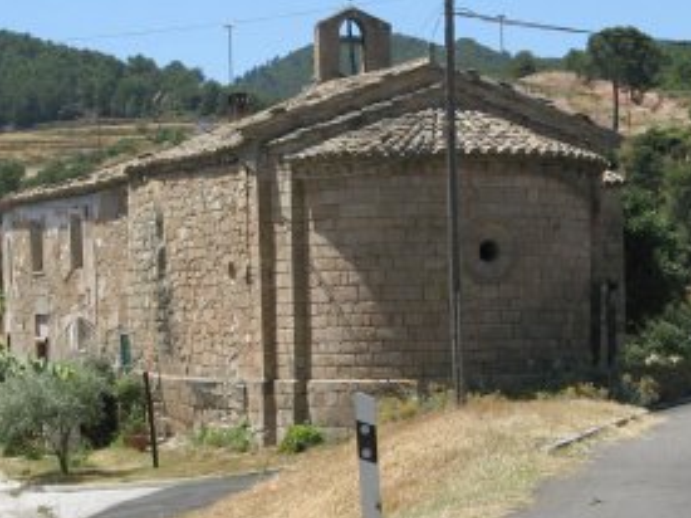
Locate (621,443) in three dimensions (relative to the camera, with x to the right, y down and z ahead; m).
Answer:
(3.24, 2.17, 19.71)

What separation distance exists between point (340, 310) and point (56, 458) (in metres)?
8.08

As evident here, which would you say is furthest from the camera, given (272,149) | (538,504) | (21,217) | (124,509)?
(21,217)

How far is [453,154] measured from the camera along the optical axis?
2484 centimetres

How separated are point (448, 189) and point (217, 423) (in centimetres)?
705

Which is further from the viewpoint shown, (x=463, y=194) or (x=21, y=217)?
(x=21, y=217)

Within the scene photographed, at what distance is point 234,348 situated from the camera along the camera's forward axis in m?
29.9

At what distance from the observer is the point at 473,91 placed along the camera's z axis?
29.7m

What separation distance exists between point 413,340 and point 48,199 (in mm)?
17913

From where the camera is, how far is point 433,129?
27.8m

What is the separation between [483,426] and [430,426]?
1.73 metres

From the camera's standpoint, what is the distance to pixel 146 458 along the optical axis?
31.6 m

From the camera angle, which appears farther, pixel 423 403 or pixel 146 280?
pixel 146 280

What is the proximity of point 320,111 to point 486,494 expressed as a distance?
14.4 metres

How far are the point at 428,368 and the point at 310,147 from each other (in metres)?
4.20

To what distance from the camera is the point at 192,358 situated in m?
32.0

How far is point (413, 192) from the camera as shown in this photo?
2748 cm

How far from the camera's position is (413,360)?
27446 millimetres

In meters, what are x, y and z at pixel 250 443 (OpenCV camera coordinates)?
(-1.64, 3.18, 29.10)

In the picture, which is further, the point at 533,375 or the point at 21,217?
the point at 21,217

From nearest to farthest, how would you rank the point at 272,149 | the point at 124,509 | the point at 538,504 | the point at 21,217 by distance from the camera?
1. the point at 538,504
2. the point at 124,509
3. the point at 272,149
4. the point at 21,217

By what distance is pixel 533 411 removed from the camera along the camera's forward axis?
2263cm

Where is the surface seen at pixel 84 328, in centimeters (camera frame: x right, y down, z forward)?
(-631, 167, 4088)
